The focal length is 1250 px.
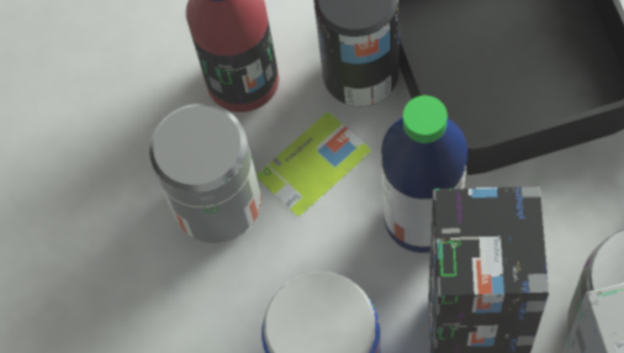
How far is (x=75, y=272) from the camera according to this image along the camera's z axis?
40.32 inches

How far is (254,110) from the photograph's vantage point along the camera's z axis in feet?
3.529

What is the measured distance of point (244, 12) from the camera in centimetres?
96.7

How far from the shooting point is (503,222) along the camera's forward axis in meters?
0.790

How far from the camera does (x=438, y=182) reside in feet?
2.930

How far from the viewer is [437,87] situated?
1.069 metres

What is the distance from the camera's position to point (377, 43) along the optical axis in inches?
38.59

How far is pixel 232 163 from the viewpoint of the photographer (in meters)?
0.933
